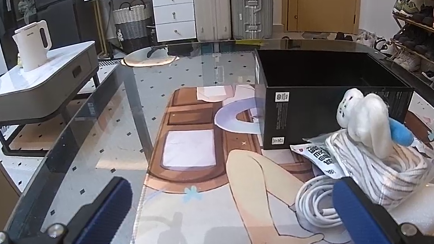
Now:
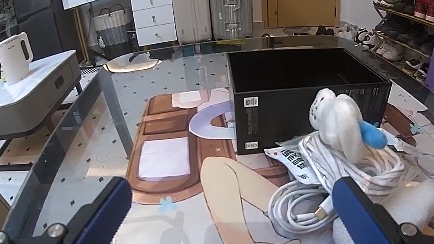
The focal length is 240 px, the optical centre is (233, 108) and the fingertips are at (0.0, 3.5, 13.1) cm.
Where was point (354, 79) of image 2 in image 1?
[377, 83]
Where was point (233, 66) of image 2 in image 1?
[263, 62]
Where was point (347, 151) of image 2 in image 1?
[376, 147]
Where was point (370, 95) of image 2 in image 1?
[394, 98]
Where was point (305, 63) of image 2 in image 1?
[331, 64]
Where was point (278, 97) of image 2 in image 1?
[308, 93]
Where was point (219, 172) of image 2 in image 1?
[245, 165]
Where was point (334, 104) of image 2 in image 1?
[365, 101]
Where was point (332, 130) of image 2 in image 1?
[364, 125]
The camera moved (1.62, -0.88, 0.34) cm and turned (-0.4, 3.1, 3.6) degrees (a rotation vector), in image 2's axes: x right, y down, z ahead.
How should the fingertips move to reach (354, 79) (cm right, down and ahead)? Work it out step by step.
Match in image 1: (377, 83)
Lens distortion: too large to triangulate
Estimated depth ≈ 29.7 cm
Right of the camera ≈ 16.6 cm
Down from the camera ≈ -4.0 cm
Offset = (right, down, depth) - fingertips = (16.6, -4.0, 29.7) - (0.0, 3.5, 13.1) = (16.6, -7.5, 16.6) cm
Between the fingers? no
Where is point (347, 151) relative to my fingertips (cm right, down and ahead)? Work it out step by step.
Match in image 1: (376, 147)
Lens distortion: noticeable, but triangulation still works here
Without the rotation = (376, 147) rotated by (0.4, -3.1, -3.6) degrees = (361, 136)
Parallax in y = 136 - 151 = -15 px
Pixels from centre = 136 - 108 = 28 px
Depth = (focal length * move down - pixels from centre * move ahead) / parallax = (240 * (-0.88) - 28 * 0.34) / (-15) = (-211.2 - 9.52) / (-15) = -220.72 / (-15) = 14.7 cm
Right of the camera ≈ 7.7 cm
Down from the camera ≈ 2.8 cm
Offset = (right, down, depth) - fingertips = (7.7, 2.8, 14.7) - (0.0, 3.5, 13.1) = (7.7, -0.7, 1.6) cm
Between the fingers? no
